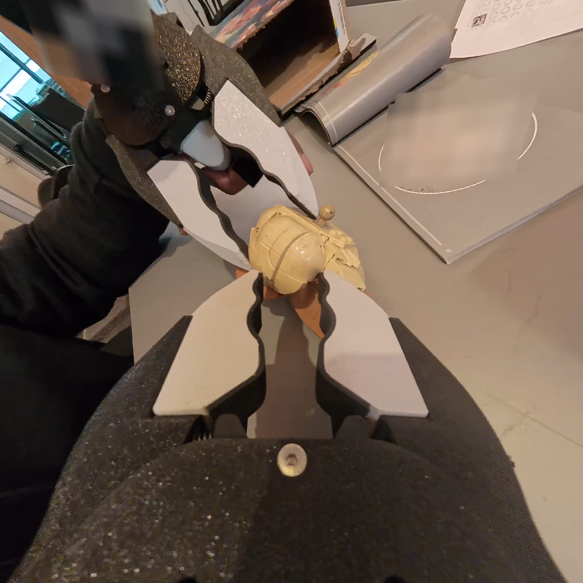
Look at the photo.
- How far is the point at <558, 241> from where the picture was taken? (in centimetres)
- approximately 14.2 cm
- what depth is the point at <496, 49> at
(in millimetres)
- approximately 226 mm
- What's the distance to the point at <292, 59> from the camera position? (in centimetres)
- approximately 43.7 cm
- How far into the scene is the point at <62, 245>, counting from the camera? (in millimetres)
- approximately 276 mm
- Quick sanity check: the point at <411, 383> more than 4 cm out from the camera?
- yep
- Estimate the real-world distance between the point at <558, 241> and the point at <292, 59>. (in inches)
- approximately 20.0 in
